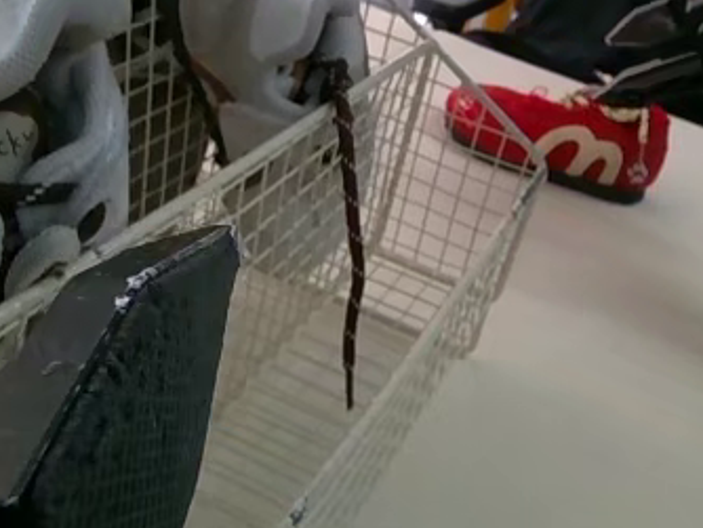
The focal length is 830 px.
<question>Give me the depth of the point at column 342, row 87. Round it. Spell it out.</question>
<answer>Twenty-seven centimetres.</answer>
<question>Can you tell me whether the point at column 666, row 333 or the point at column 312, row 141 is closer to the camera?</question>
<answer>The point at column 312, row 141.</answer>
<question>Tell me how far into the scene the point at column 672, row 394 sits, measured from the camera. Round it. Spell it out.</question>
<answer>Forty-two centimetres.</answer>
